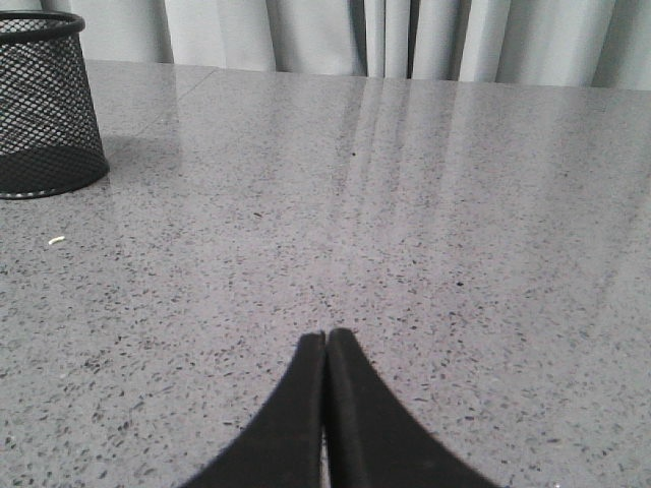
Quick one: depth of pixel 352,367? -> Somewhere near 9.3 centimetres.
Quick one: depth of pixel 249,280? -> Somewhere near 24.9 centimetres.
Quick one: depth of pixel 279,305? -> Somewhere near 23.3 centimetres.
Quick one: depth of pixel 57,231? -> Somewhere near 28.2 centimetres.
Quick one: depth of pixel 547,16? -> Somewhere near 59.1 centimetres.
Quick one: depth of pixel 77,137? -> Somewhere near 31.7 centimetres.
